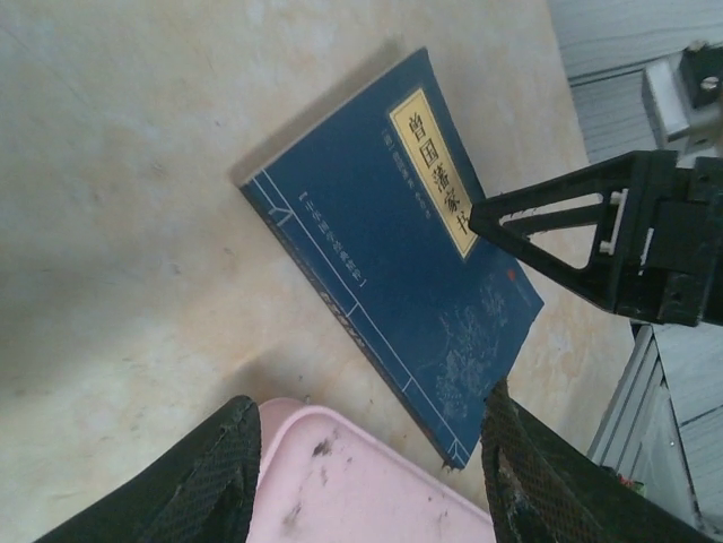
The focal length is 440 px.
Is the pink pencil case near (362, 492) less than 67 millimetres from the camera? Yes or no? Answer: no
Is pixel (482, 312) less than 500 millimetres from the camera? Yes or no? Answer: yes
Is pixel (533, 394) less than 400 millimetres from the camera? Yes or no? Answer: yes
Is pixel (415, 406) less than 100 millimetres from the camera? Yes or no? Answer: no
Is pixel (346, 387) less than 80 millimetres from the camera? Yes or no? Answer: no
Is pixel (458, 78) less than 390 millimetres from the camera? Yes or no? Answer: yes
